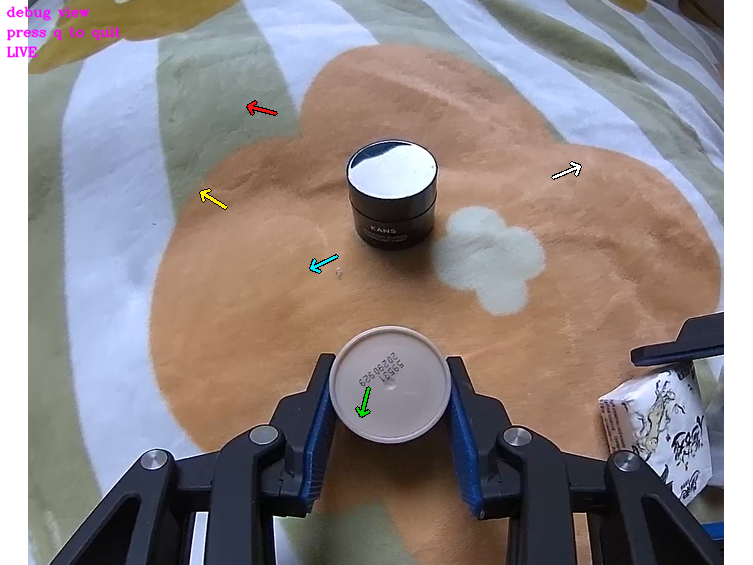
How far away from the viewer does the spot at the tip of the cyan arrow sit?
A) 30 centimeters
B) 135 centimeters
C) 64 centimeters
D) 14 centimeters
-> D)
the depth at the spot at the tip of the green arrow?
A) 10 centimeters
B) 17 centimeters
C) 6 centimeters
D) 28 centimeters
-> A)
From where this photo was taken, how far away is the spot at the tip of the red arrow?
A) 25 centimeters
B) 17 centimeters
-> B)
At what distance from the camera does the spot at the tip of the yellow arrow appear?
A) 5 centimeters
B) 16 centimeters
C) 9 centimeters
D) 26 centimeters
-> B)
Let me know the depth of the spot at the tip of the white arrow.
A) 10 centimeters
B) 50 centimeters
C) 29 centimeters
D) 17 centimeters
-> D)
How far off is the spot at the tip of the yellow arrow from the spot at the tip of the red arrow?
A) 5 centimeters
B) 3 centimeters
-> A)
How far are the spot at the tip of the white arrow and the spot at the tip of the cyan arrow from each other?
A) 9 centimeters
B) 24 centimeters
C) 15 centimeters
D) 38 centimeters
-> C)
